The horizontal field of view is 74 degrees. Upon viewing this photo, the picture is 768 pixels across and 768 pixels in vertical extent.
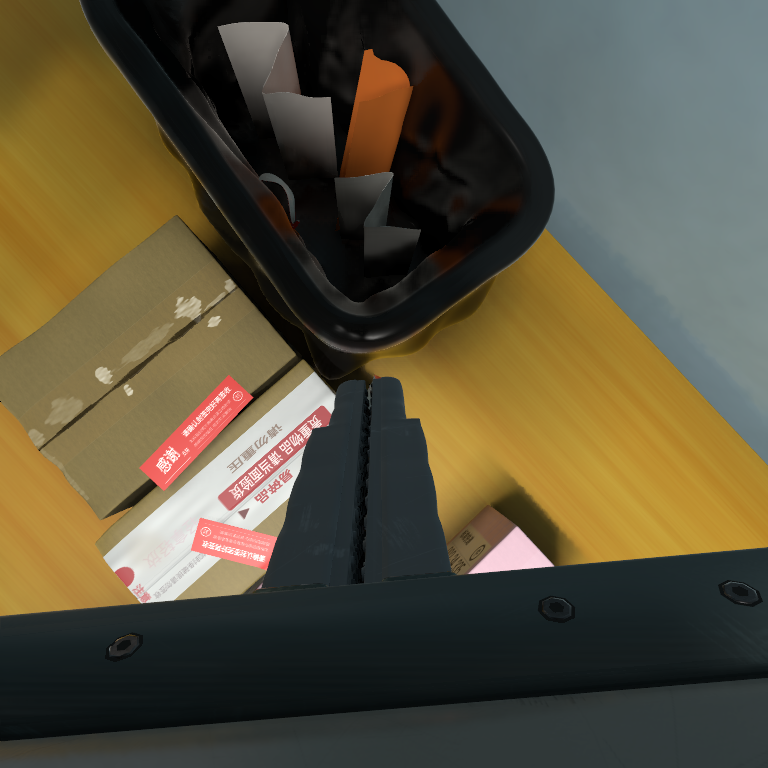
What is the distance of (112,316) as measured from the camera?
35.2 cm

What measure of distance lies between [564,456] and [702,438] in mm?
132

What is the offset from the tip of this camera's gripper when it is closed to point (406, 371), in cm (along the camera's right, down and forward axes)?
(2.5, -2.0, 25.6)

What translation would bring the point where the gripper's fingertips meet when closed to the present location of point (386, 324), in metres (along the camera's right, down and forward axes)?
(0.006, -0.043, 0.086)

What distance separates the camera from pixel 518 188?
0.311 m

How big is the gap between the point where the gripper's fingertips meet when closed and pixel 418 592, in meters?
0.137

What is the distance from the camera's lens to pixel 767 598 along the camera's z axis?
0.066 metres

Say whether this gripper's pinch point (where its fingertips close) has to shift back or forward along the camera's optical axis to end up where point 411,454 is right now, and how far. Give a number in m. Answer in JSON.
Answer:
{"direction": "back", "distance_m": 0.070}

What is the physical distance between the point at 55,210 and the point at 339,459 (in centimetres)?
46.0

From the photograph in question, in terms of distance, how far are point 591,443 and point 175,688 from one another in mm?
461

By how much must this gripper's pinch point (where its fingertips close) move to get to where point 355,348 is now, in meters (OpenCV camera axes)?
(-0.012, -0.030, 0.092)

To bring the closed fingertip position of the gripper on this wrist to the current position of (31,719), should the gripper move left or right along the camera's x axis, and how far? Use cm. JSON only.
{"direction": "left", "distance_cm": 3.7}

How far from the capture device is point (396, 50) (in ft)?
1.115

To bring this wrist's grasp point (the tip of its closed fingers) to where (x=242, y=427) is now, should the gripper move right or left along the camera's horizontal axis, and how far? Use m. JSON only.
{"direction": "left", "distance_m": 0.094}

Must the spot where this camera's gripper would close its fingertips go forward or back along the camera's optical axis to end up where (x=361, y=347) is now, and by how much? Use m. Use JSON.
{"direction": "forward", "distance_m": 0.090}

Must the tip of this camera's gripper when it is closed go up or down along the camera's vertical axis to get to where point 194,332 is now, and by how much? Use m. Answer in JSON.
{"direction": "up", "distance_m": 0.045}

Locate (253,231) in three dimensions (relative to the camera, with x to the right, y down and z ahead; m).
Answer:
(-0.075, -0.088, 0.294)

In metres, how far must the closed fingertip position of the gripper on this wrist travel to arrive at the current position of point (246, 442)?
0.178

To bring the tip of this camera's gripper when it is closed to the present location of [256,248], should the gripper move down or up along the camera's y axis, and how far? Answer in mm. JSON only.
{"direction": "up", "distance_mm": 87}

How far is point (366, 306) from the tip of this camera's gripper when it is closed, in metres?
0.122
